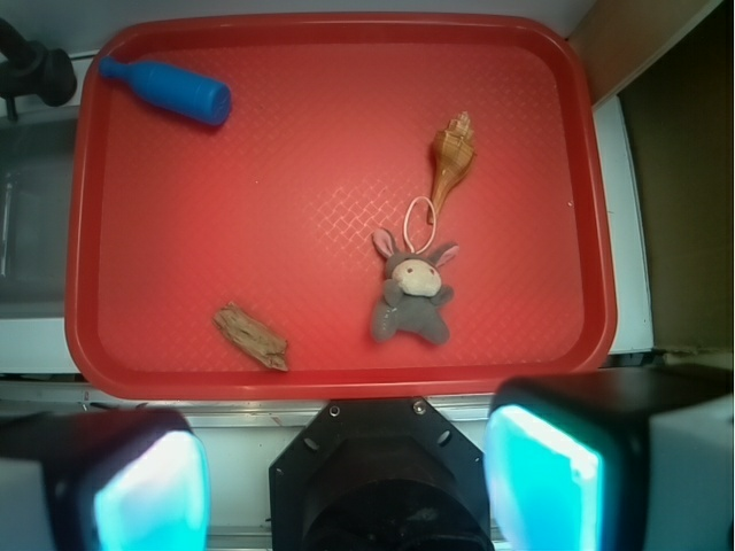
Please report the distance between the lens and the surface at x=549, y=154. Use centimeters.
The surface at x=549, y=154 sits about 29.4 cm away.
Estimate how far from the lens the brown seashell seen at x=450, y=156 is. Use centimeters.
It's about 27.2 cm away.
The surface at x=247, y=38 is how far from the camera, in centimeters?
Close to 30.3 cm.
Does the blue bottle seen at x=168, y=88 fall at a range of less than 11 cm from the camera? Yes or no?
no
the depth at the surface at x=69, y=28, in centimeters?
Close to 29.4 cm.
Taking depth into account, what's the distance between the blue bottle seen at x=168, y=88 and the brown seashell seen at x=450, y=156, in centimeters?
Somewhere around 21.5 cm.
